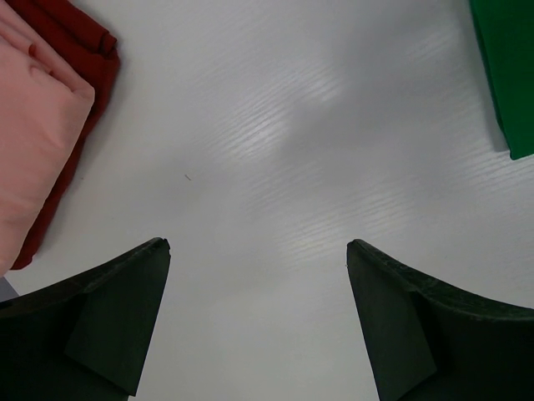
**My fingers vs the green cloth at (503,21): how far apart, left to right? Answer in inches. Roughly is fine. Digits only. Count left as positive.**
-6

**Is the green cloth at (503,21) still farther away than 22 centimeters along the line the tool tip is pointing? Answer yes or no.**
no

